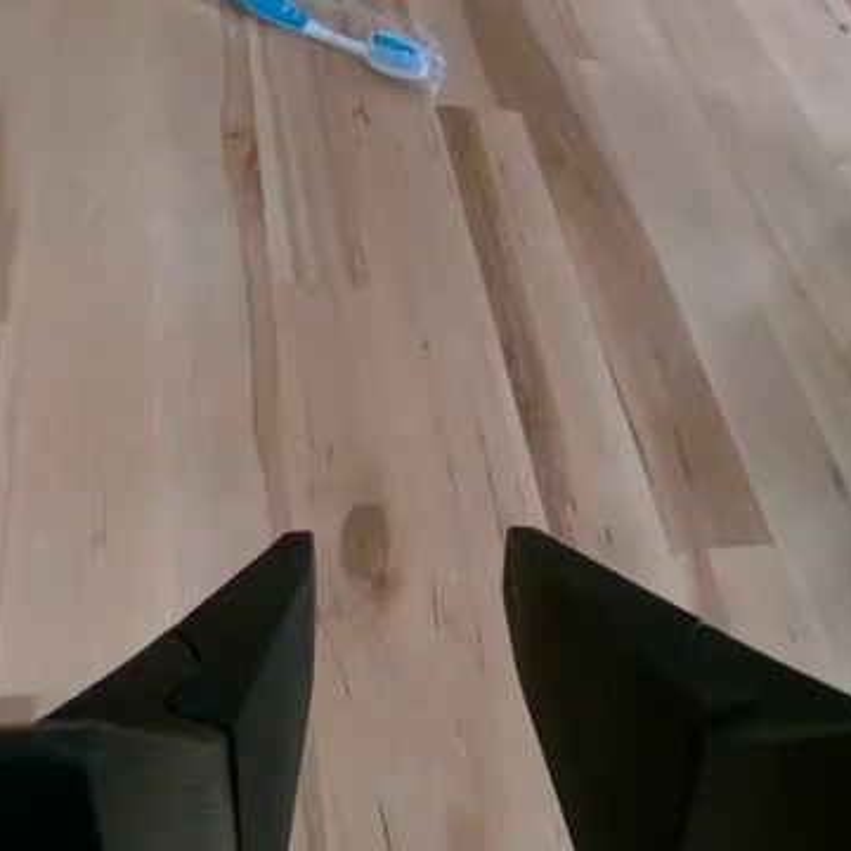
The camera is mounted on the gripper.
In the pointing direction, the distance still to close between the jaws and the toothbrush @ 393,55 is 13in.
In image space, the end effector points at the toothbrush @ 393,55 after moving up.
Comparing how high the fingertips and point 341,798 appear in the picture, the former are higher.
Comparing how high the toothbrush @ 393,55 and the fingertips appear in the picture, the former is higher.
